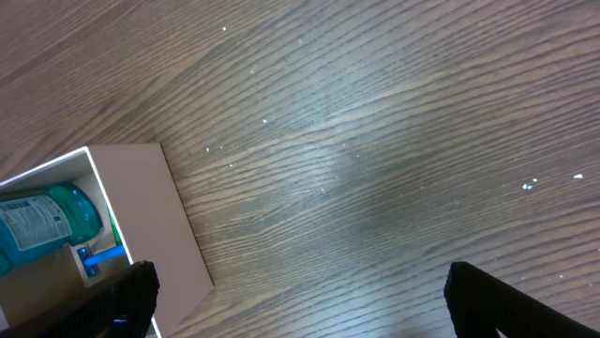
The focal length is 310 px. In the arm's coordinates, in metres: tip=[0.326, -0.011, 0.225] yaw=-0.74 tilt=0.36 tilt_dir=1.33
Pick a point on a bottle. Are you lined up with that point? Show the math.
Bottle: at (51, 219)
Where the gripper would land: (337, 176)
Gap right in the picture ≈ -0.312 m
Gap up in the picture ≈ -0.052 m
Picture right, in the arm's axes = (cos(yaw), sin(yaw)) = (cos(-0.74), sin(-0.74)) = (0.738, -0.674)
Picture up, in the arm's axes = (-sin(yaw), cos(yaw)) = (0.674, 0.738)
Move = gap right × picture right + gap up × picture up = -0.312 × (0.738, -0.674) + (-0.052) × (0.674, 0.738) = (-0.265, 0.172) m
Goal = tip + move = (0.326, -0.011) + (-0.265, 0.172) = (0.061, 0.161) m
Length of the move = √((-0.265)² + 0.172²) = 0.316 m
Lined up (within 0.02 m)? 0.316 ≥ 0.02, so no
